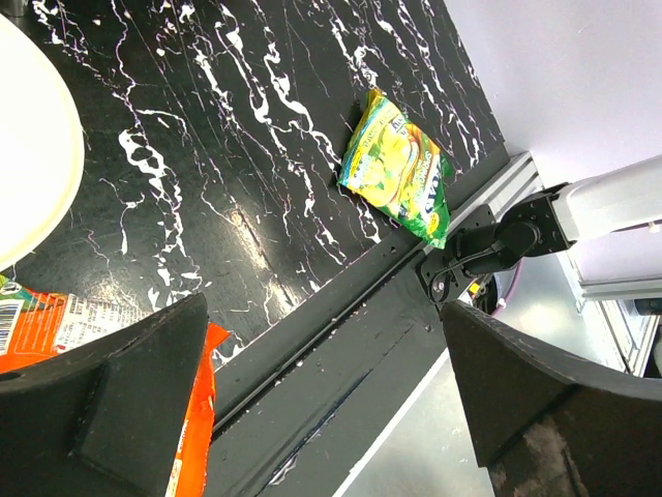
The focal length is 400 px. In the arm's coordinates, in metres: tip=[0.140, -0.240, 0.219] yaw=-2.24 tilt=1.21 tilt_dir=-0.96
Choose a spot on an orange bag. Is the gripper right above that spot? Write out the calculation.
Orange bag: pixel (42, 325)
Where the gripper would land: (166, 327)
Gap right in the picture ≈ -0.080 m
Gap up in the picture ≈ -0.005 m
Picture right, in the arm's axes = (cos(yaw), sin(yaw)) = (cos(-2.24), sin(-2.24)) = (-0.620, -0.784)
Picture up, in the arm's axes = (-sin(yaw), cos(yaw)) = (0.784, -0.620)
Move = gap right × picture right + gap up × picture up = -0.080 × (-0.620, -0.784) + (-0.005) × (0.784, -0.620) = (0.046, 0.066) m
Goal = tip + move = (0.140, -0.240) + (0.046, 0.066) = (0.186, -0.174) m
Distance to move = √(0.046² + 0.066²) = 0.080 m
Lined up (within 0.02 m)? 0.080 ≥ 0.02, so no
